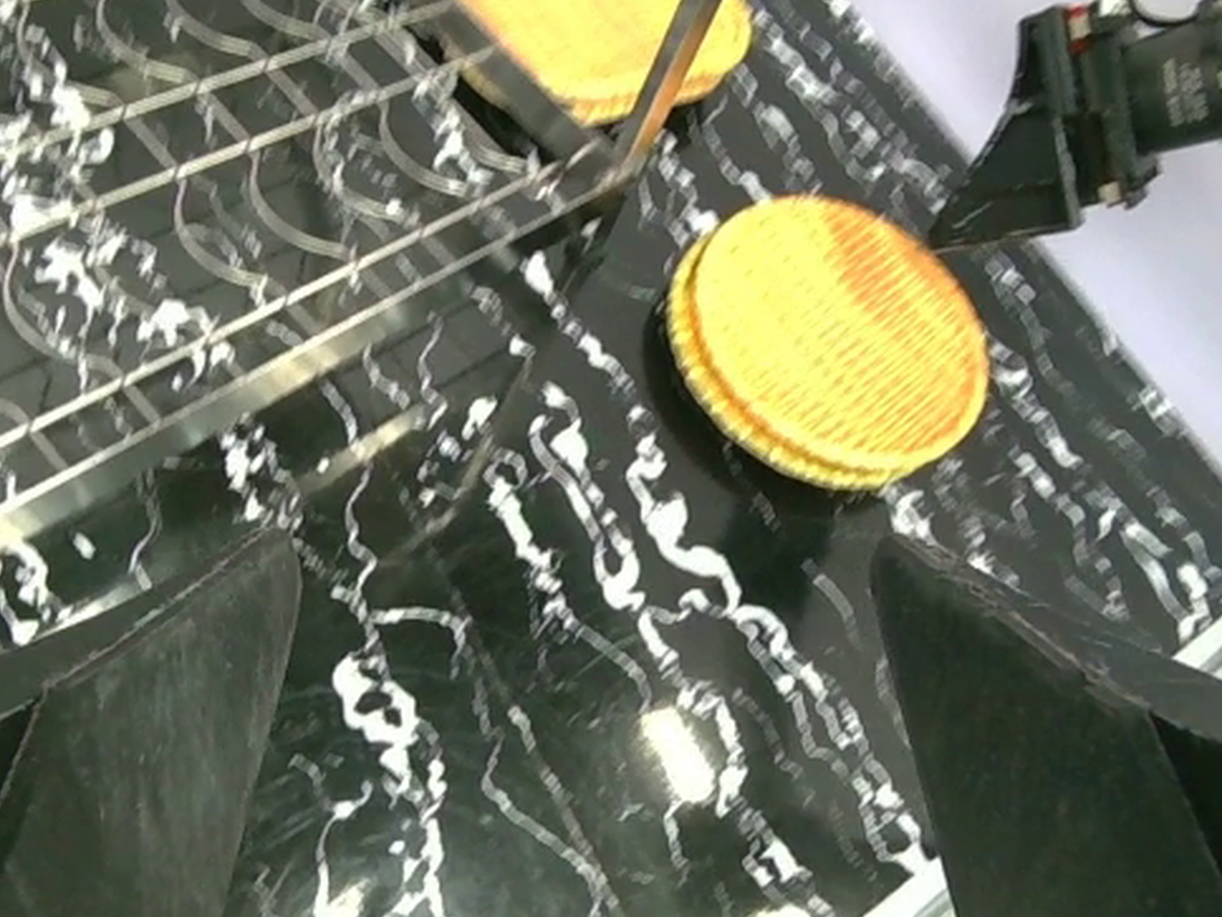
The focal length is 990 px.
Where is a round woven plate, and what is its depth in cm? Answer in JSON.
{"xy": [829, 339], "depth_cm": 56.6}
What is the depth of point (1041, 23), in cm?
44.1
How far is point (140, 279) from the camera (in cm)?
46.3
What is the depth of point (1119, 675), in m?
0.091
